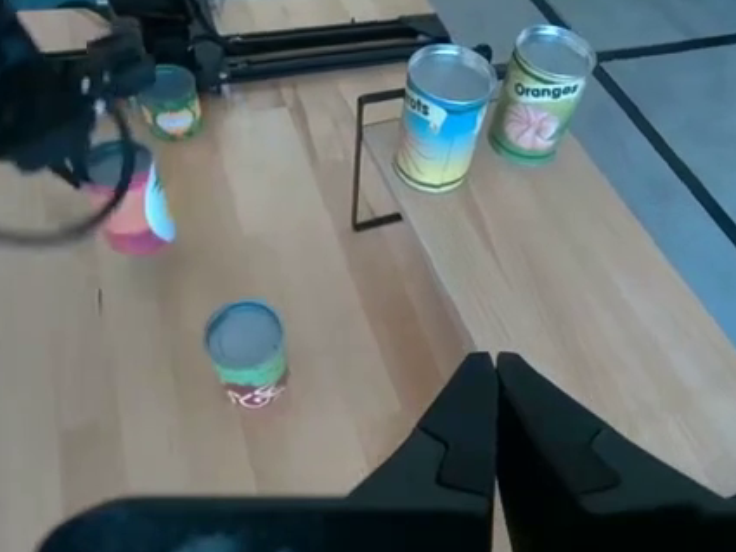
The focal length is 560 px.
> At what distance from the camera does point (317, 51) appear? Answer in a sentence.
Point (317, 51) is at a depth of 79 cm.
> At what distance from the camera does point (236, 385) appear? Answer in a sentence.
Point (236, 385) is at a depth of 48 cm.
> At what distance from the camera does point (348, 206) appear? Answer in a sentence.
Point (348, 206) is at a depth of 65 cm.
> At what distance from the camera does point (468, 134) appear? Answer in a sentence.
Point (468, 134) is at a depth of 43 cm.
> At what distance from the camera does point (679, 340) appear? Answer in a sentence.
Point (679, 340) is at a depth of 40 cm.
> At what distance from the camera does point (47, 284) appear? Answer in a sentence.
Point (47, 284) is at a depth of 57 cm.
